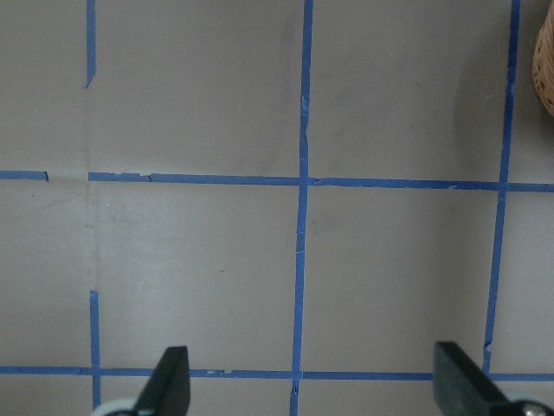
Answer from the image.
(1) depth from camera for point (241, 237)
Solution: 477 millimeters
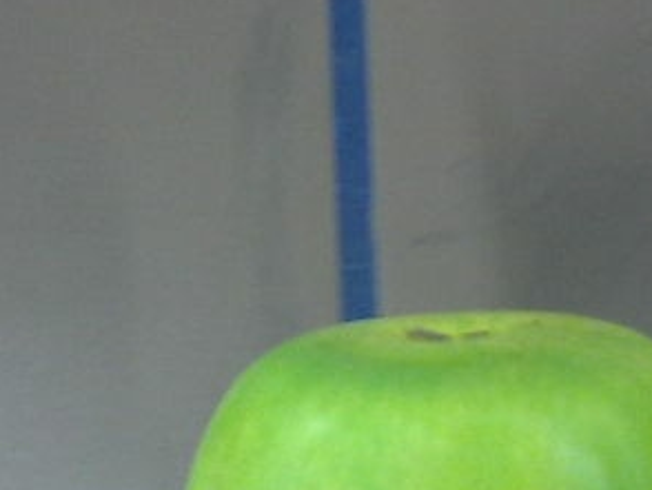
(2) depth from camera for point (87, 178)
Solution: 272 millimeters
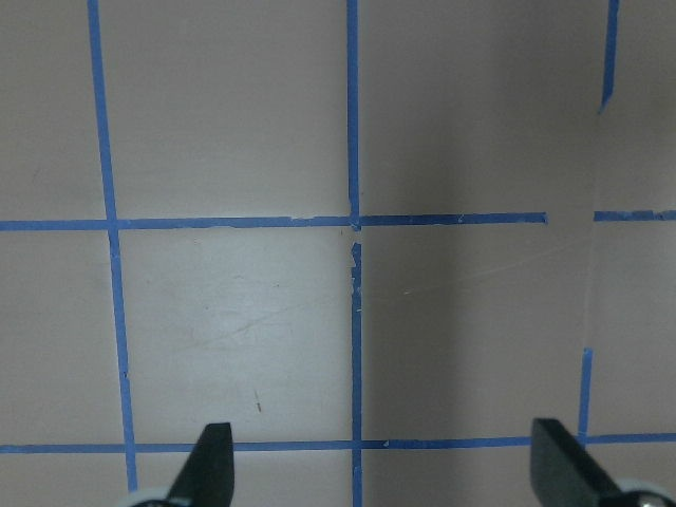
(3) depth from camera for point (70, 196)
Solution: 477 millimeters
